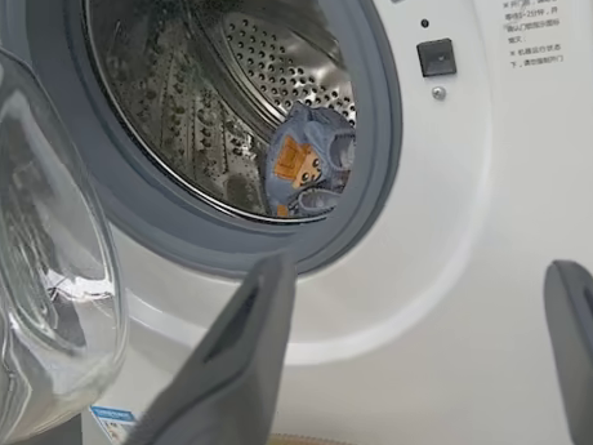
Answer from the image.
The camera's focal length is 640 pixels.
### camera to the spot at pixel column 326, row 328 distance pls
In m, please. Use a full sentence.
The spot at pixel column 326, row 328 sits 0.543 m from the camera.

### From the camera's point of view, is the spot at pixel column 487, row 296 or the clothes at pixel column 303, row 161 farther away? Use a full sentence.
Out of the clothes at pixel column 303, row 161 and the spot at pixel column 487, row 296, the one further from the camera is the clothes at pixel column 303, row 161.

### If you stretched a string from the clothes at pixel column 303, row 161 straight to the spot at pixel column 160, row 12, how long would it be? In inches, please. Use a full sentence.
A straight line from the clothes at pixel column 303, row 161 to the spot at pixel column 160, row 12 would be 11.2 in long.

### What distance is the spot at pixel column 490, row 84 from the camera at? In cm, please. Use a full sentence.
The spot at pixel column 490, row 84 is at a depth of 35.1 cm.

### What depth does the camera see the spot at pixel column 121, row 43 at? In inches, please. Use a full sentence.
In this image, the depth of the spot at pixel column 121, row 43 is roughly 25.1 in.

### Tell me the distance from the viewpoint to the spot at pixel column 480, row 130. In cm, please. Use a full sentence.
The range from the camera to the spot at pixel column 480, row 130 is 38.2 cm.

